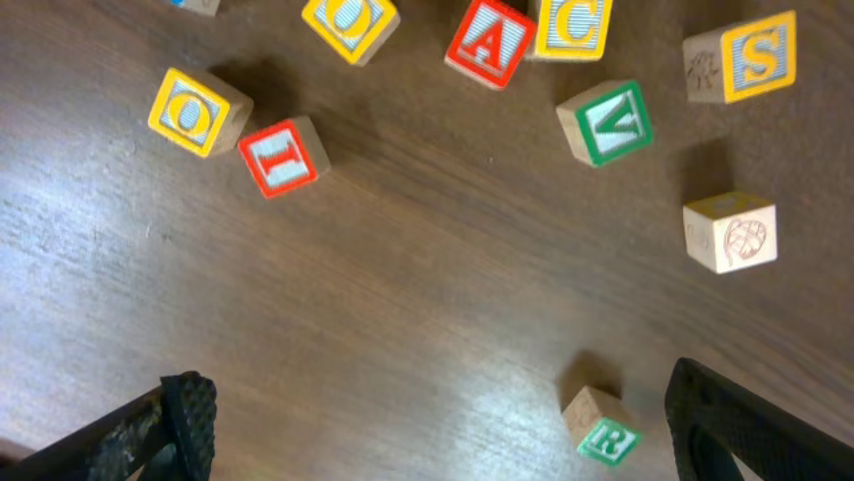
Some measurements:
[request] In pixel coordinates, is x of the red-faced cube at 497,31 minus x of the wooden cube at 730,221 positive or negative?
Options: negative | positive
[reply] negative
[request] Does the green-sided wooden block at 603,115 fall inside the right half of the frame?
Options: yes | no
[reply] yes
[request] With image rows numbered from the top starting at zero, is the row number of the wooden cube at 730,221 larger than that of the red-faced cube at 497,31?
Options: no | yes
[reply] yes
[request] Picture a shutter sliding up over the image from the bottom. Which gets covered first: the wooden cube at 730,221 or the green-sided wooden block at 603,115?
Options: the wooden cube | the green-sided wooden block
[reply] the wooden cube
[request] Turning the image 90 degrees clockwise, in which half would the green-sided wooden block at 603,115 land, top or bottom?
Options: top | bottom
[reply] bottom
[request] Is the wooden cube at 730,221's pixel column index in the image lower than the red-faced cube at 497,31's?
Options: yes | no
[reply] no
